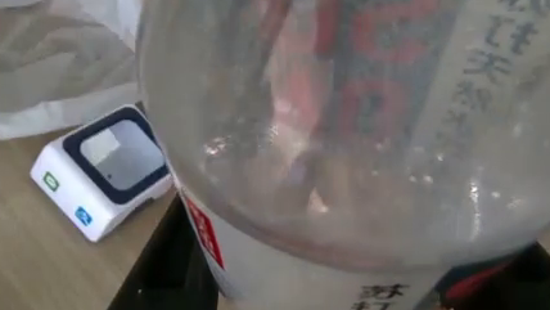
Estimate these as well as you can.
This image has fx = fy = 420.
point (115, 251) camera depth: 0.423 metres.
point (18, 232) camera range: 0.381 metres.
d(point (18, 232), point (43, 35)): 0.258 metres.
distance camera to point (43, 35): 0.517 metres.
point (58, 90) range from camera: 0.474 metres.
